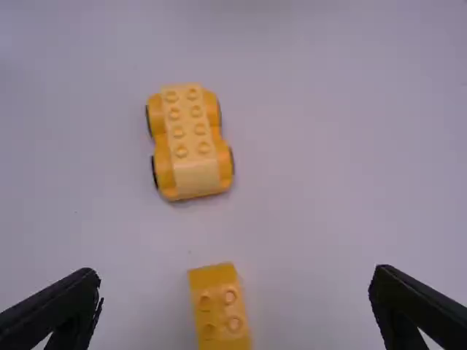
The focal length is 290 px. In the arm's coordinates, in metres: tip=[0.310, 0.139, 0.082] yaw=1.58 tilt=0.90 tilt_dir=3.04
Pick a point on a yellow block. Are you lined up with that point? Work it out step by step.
Yellow block: at (220, 310)
Going straight down, the gripper lands at: (216, 297)
Offset right in the picture ≈ 0.002 m
Offset up in the picture ≈ -0.007 m
Picture right, in the arm's axes = (cos(yaw), sin(yaw)) = (cos(1.58), sin(1.58)) = (-0.009, 1.000)
Picture up, in the arm's axes = (-sin(yaw), cos(yaw)) = (-1.000, -0.009)
Move = offset right × picture right + offset up × picture up = 0.002 × (-0.009, 1.000) + (-0.007) × (-1.000, -0.009) = (0.007, 0.002) m
New position = tip + move = (0.310, 0.139) + (0.007, 0.002) = (0.317, 0.141) m
Distance to move = √(0.007² + 0.002²) = 0.007 m
Lined up (within 0.02 m)? 0.007 < 0.02, so yes
